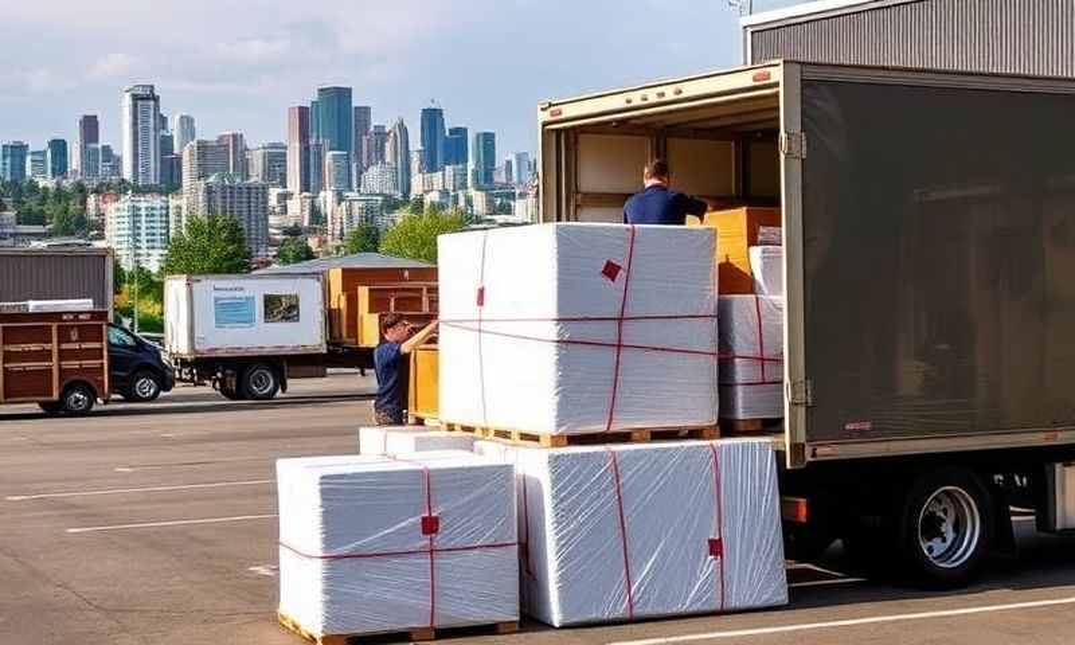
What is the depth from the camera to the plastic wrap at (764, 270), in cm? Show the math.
Edge pixels: (765, 245), (767, 296)
Physical span across the view ≈ 33.8 cm
Apparent span = √((767 - 765)² + (296 - 245)²) = 51 px
Focal length ≈ 1770 px
Depth = focal length × physical span / apparent span = 1770 × 33.8 / 51 = 1173.1 cm
